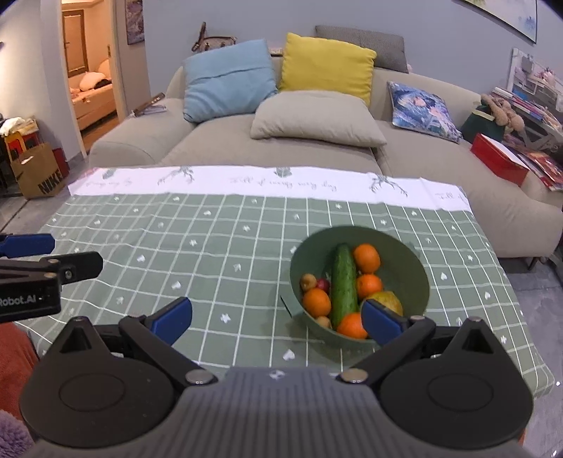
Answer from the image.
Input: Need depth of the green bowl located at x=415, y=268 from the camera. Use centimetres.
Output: 34.4 cm.
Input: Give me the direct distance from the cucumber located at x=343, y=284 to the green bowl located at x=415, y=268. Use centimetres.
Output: 11.1 cm.
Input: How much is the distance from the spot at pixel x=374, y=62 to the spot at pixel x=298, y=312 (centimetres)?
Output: 133.8 cm.
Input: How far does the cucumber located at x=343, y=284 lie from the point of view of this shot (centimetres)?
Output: 35.3 cm.
